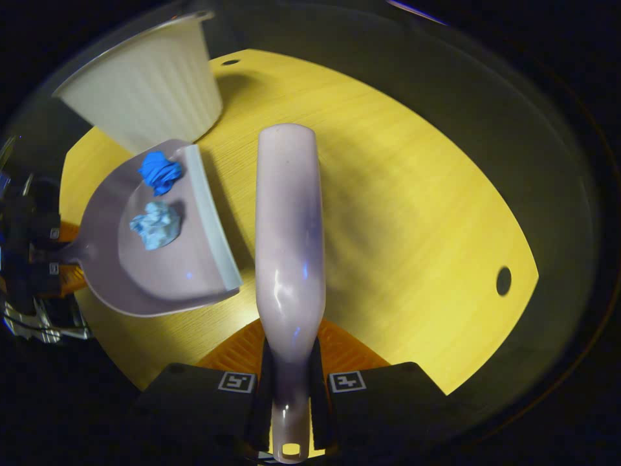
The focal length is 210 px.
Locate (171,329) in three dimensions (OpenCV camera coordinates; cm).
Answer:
(-15.5, 12.5, 17.1)

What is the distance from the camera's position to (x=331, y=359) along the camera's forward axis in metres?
0.085

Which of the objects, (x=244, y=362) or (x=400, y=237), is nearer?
(x=244, y=362)

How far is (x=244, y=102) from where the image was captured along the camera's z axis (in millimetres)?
224

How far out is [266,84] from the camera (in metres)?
0.229

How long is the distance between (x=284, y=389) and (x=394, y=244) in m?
0.182

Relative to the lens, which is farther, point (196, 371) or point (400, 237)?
point (400, 237)

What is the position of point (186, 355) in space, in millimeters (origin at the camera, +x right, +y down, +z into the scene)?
(-139, 162, 167)

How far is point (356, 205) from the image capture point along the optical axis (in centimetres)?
20.8

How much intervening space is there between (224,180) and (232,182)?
0.010 metres

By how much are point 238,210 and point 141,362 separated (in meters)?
0.282

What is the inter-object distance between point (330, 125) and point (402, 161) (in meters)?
0.099

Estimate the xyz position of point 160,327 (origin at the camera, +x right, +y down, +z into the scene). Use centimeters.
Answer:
(-17.2, 12.6, 16.9)

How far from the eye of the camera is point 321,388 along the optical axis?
63 millimetres

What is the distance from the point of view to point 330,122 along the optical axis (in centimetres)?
22.0

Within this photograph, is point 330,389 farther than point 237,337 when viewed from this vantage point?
No

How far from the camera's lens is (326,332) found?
0.362 ft

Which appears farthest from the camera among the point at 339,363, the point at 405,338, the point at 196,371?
the point at 405,338

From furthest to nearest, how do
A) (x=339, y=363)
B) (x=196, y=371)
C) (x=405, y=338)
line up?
(x=405, y=338) → (x=339, y=363) → (x=196, y=371)

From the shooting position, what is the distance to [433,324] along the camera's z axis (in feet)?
0.650

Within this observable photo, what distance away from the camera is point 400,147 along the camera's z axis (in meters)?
0.222

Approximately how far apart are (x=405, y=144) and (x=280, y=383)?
0.972 ft
